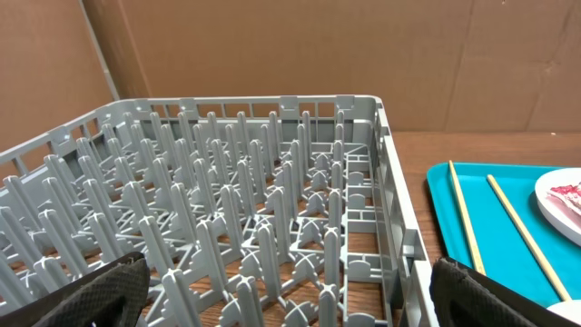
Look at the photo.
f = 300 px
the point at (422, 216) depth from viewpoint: 36.4 centimeters
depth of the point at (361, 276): 27.5 centimeters
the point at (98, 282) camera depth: 7.2 centimeters
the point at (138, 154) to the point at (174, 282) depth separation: 29.5 centimeters
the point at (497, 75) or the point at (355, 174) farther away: the point at (497, 75)
